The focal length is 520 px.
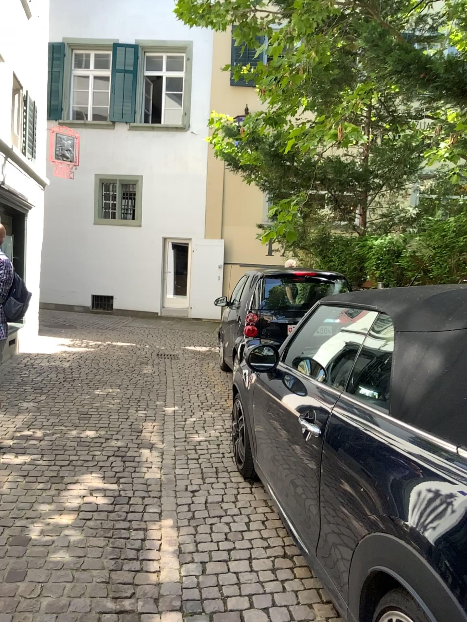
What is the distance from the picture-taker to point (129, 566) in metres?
2.53

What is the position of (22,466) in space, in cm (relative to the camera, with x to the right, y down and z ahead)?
(-150, 111, 366)

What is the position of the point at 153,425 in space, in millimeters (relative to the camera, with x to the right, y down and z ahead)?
(-745, 1065, 4750)

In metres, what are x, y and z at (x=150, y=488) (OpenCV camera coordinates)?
(-0.56, 1.19, 3.44)

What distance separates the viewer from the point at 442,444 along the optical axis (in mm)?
1408

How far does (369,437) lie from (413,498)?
0.32m

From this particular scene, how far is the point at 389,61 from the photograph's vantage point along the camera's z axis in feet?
14.1

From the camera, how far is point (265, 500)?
330 cm

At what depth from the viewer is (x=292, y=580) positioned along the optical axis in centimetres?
244

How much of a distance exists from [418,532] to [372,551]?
9.6 inches

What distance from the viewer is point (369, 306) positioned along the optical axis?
2.06 meters

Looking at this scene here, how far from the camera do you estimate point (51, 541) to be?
2.70 m

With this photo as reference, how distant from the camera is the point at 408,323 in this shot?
1.82m

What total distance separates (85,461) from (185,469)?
0.74 m

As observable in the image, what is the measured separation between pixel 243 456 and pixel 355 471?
227 centimetres

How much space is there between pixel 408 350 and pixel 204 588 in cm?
149

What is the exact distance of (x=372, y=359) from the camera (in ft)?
6.11
